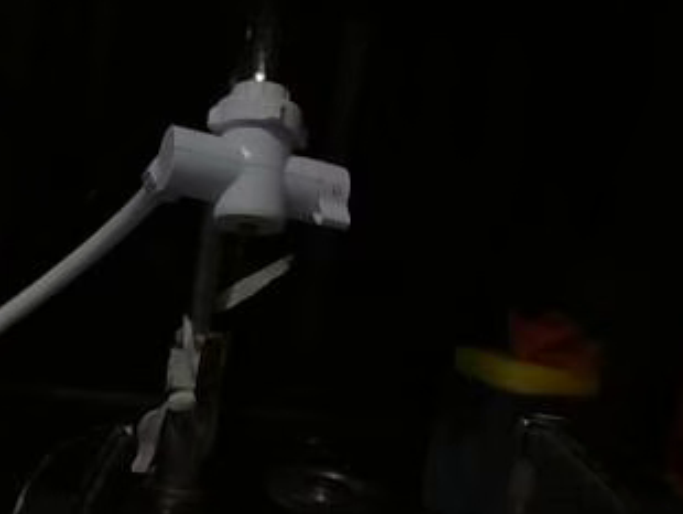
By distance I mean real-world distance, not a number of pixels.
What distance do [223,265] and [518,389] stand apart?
205mm

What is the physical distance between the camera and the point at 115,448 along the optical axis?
93mm

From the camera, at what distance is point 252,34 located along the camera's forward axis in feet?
1.30

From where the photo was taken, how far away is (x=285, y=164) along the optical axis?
369 mm

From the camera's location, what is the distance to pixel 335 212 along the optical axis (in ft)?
1.23

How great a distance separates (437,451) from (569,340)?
11.6 centimetres

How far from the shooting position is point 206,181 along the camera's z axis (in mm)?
358

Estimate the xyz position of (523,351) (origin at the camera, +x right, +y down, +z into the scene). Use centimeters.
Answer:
(11.7, 6.1, 58.6)

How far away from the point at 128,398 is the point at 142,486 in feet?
0.20

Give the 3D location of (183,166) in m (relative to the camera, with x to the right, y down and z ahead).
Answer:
(-0.063, -0.036, 0.351)

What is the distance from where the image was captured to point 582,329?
585 mm

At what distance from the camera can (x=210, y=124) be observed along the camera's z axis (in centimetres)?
36.9

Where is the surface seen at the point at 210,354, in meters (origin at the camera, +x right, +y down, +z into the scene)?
(-0.076, 0.056, 0.508)

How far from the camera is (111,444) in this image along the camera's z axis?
94mm

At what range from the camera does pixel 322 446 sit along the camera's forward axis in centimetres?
61.5

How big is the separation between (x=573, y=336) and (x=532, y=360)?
0.03m
